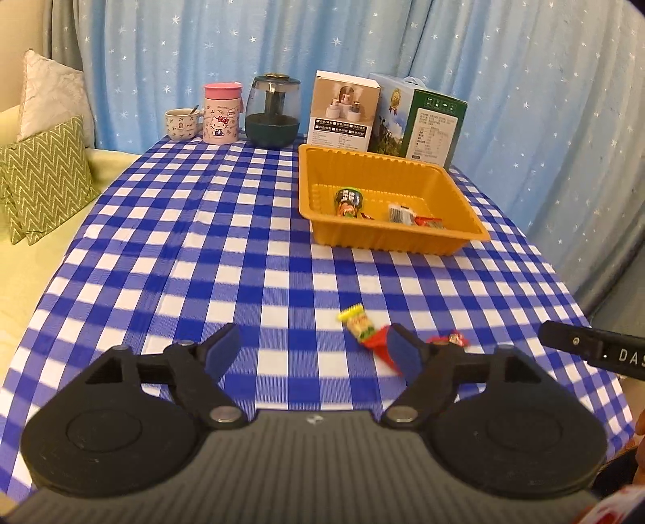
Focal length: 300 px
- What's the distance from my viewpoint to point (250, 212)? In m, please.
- Roughly 0.439 metres.
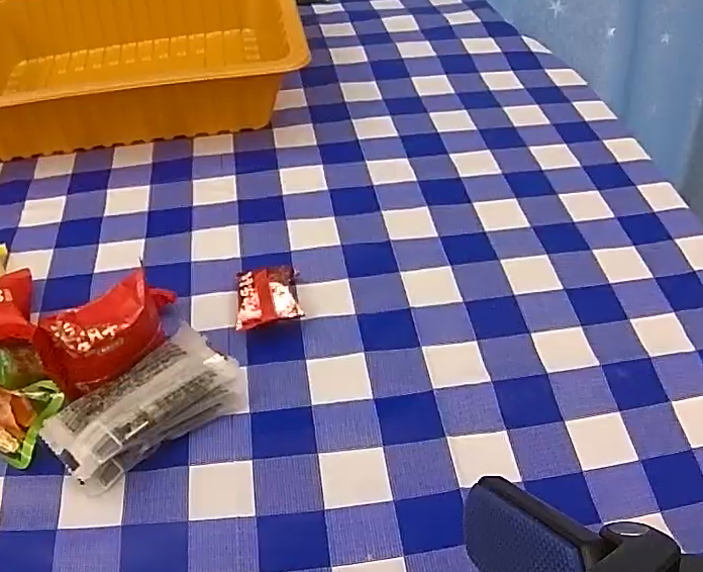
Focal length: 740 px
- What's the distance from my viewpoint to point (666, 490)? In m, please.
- Roughly 0.299 metres.
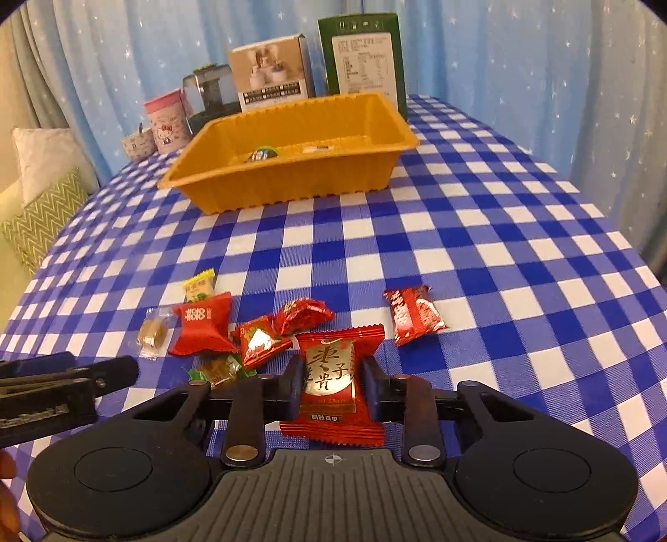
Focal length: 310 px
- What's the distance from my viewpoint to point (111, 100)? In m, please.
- Roughly 0.826 metres.
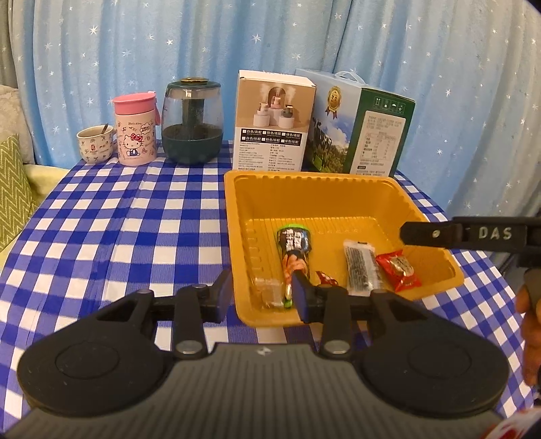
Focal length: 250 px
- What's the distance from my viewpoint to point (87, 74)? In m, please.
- Roughly 0.611 metres.
